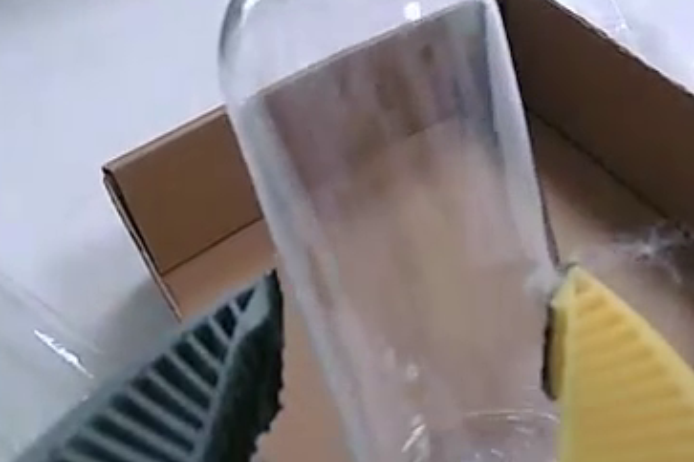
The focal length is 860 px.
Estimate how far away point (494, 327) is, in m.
0.138
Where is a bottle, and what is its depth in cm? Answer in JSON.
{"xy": [369, 84], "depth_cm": 12.3}
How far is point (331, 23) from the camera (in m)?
0.122
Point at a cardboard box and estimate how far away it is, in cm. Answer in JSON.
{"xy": [633, 151], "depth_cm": 29.1}
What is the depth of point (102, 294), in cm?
29.8
